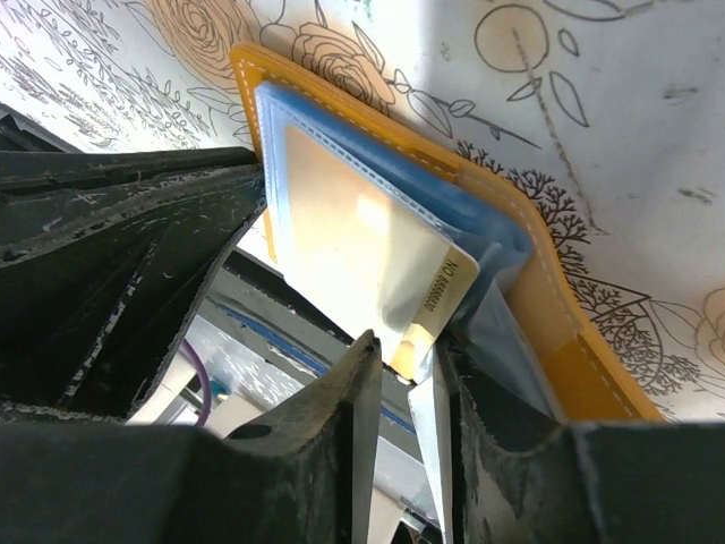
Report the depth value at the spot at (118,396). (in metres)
0.135m from the camera.
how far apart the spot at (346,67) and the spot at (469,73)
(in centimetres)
approx 2.9cm
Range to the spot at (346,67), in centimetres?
Depth: 10.2cm.
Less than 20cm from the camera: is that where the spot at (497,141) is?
Yes.
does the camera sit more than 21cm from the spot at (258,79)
No.
